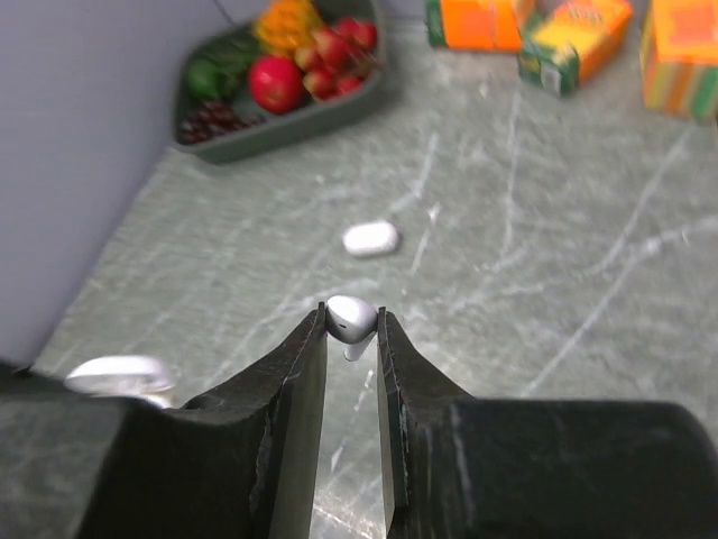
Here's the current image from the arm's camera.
Q1. The point at (x=524, y=185) vs the point at (x=255, y=139): is the first one nearer the camera?
A1. yes

Q2. Could you check which is nearer to the camera, the point at (x=387, y=163) or the point at (x=145, y=33)?
A2. the point at (x=387, y=163)

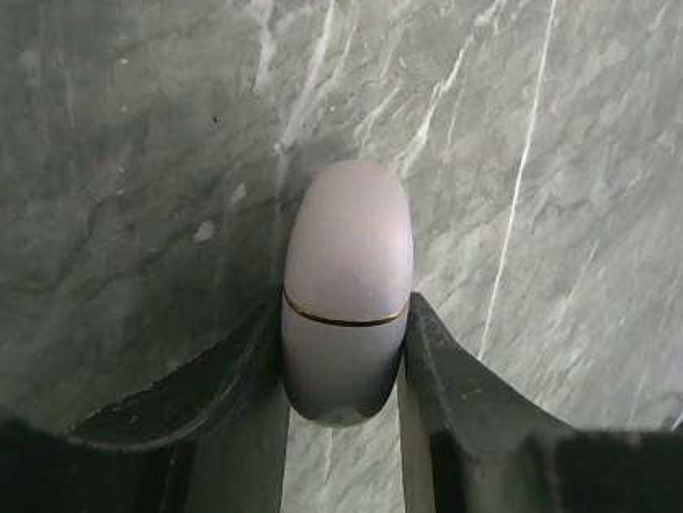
Q3. The point at (x=641, y=72) vs the point at (x=105, y=147): is the first one nearer the camera?
A3. no

Q4. Could you check which is nearer to the camera, the point at (x=589, y=374) or the point at (x=227, y=121)?
A4. the point at (x=227, y=121)

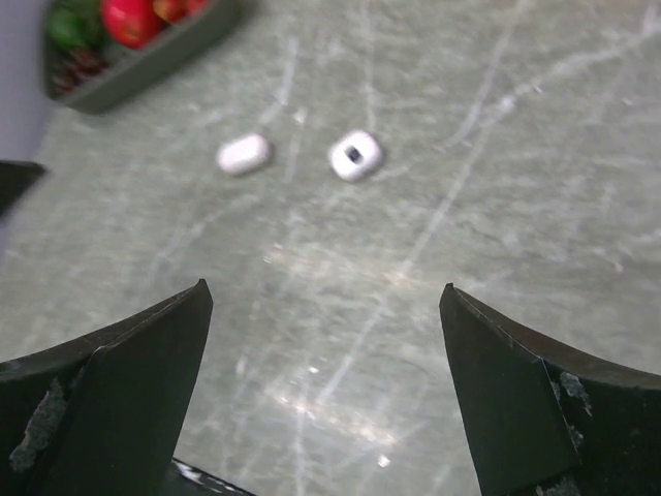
Q5. The point at (x=311, y=424) vs the point at (x=103, y=191): is the first one nearer the camera?
A5. yes

Q6. Could you check which is nearer to the camera, the point at (x=68, y=366) or the point at (x=630, y=33)?
A6. the point at (x=68, y=366)

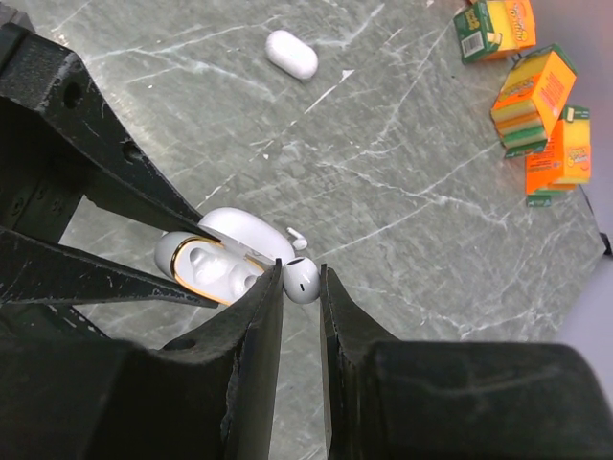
Q7. The point at (x=221, y=90) vs the point at (x=411, y=383): is the first one nearer the camera?
A7. no

Q8. Could you check which is nearer to the camera, the point at (x=254, y=293) or the point at (x=218, y=60)?
A8. the point at (x=254, y=293)

